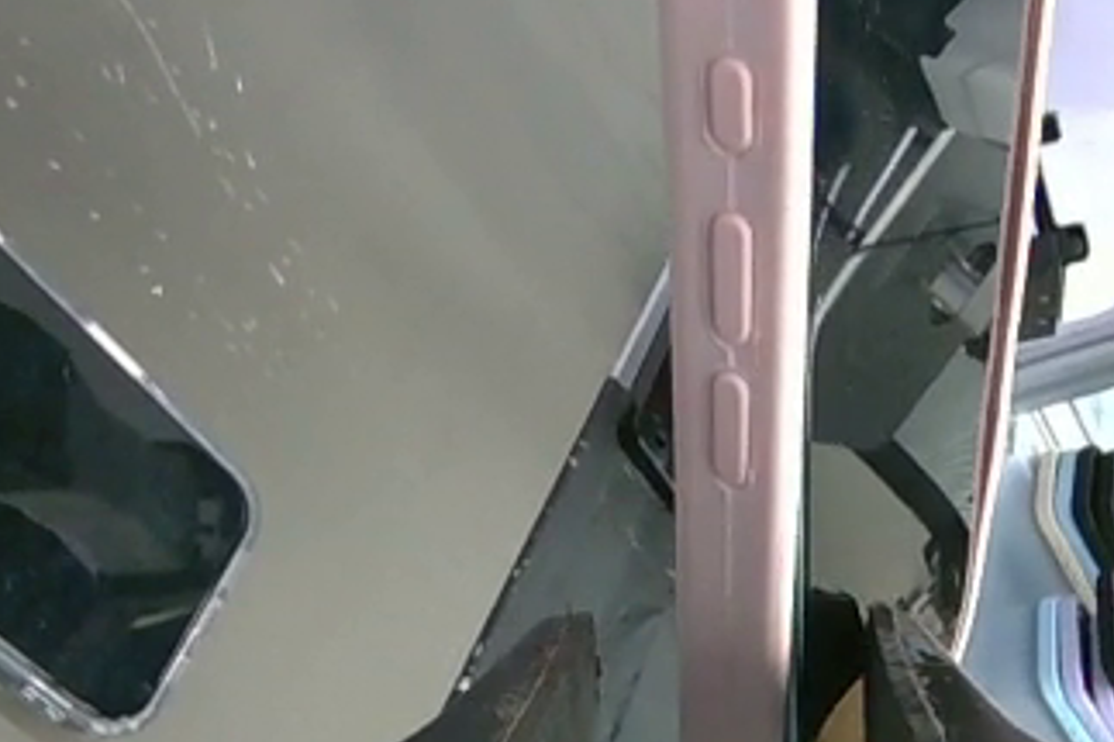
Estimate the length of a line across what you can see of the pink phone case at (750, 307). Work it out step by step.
Real size ≈ 1.2 cm
Endpoints: (670, 307), (808, 307)
Size in the image = 808 - 670 = 138 px
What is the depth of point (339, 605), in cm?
35.5
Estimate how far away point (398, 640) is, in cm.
37.0
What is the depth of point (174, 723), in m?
0.301
